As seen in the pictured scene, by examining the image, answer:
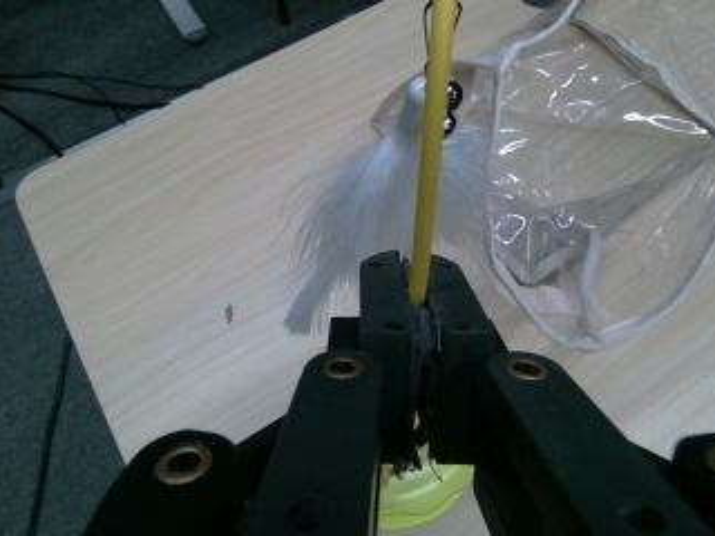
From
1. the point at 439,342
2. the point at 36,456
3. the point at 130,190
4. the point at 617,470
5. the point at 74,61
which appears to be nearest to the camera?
the point at 617,470

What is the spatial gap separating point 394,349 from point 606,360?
1.069ft

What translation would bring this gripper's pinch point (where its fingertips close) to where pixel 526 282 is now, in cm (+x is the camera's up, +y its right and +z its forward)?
(-0.4, 11.9, 26.0)

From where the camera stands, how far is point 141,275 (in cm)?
39.3

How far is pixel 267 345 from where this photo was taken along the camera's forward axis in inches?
14.43

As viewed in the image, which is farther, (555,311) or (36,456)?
(36,456)

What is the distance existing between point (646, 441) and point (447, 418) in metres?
0.321

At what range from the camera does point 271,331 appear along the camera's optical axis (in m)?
0.371

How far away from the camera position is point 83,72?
1333mm

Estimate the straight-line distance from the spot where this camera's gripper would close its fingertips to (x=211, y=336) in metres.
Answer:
0.289

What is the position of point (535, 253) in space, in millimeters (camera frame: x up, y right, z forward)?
(11, 141, 382)

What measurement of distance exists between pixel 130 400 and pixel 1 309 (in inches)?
36.65

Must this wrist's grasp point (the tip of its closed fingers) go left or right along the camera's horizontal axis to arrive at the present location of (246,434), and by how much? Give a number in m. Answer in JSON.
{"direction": "left", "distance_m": 0.089}

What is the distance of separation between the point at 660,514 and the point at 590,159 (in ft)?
1.417

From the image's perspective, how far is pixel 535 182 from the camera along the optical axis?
1.360ft

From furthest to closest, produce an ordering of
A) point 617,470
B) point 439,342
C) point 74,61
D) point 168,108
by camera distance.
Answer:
point 74,61, point 168,108, point 439,342, point 617,470

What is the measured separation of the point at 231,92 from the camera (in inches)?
18.39

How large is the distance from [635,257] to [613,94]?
169 millimetres

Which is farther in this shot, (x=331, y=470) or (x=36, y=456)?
(x=36, y=456)

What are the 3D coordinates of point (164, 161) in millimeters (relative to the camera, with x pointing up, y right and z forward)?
(95, -173, 437)

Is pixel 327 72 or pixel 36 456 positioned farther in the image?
pixel 36 456

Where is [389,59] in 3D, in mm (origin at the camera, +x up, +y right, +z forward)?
(207, 32, 478)

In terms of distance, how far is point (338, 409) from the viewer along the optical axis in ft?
0.212

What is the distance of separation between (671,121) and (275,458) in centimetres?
50.7

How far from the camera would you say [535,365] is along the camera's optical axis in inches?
2.96

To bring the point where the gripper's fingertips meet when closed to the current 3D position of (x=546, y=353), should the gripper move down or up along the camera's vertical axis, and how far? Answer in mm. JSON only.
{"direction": "down", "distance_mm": 56}

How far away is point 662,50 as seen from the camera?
46.1 cm
